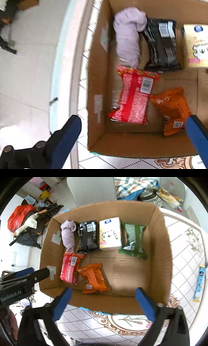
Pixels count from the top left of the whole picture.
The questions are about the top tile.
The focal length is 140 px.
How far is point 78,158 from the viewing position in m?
0.28

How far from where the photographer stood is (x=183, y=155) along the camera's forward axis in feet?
0.44

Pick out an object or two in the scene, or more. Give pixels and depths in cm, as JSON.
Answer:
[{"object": "black packet", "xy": [161, 44], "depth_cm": 22.5}, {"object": "red packet", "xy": [134, 97], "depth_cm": 22.0}, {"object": "lilac cloth roll", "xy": [127, 35], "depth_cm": 21.3}, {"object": "cream tissue pack", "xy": [198, 46], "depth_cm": 19.1}, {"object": "orange packet", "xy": [172, 110], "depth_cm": 20.1}]

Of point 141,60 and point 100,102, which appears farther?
point 141,60

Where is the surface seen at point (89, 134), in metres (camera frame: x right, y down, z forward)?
(-0.021, 0.066, 0.172)

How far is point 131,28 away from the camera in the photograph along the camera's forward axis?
209 millimetres

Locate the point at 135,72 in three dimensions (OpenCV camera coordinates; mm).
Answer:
(54, -21, 229)

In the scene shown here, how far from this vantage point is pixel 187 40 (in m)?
0.20

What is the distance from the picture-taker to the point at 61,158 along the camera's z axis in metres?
0.08

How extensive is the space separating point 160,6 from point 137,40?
0.07m

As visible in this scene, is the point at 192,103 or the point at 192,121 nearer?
the point at 192,121

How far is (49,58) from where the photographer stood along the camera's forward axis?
106.3cm

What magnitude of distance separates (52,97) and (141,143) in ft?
0.71

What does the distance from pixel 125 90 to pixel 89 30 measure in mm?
162

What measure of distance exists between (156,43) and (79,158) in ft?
0.97

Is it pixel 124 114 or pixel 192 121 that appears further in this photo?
pixel 124 114

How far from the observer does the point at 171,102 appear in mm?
201

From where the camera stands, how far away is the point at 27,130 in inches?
42.90
